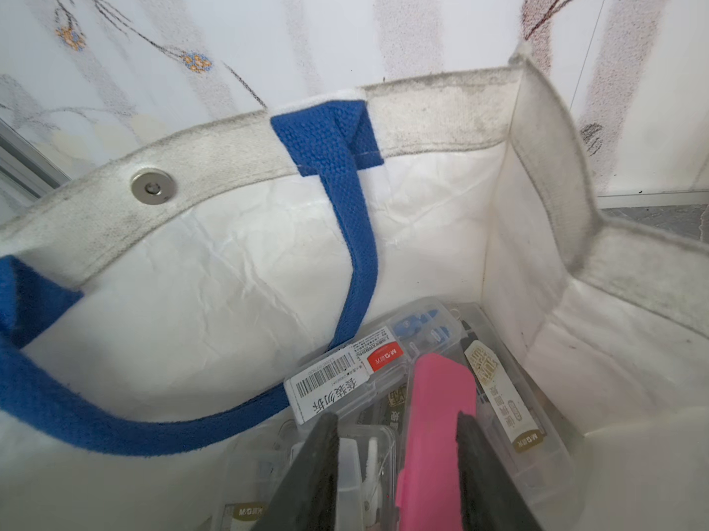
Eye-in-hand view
forward gap from the fingertips along the gripper's axis to the canvas bag located at (427, 214) (inches):
3.7
fingertip-to-canvas bag located at (427, 214) lateral offset (inches; count left as positive):
-0.6
wrist-cam vertical offset from the gripper's centerline to the canvas bag located at (427, 214) (inches; count down as positive):
-0.9
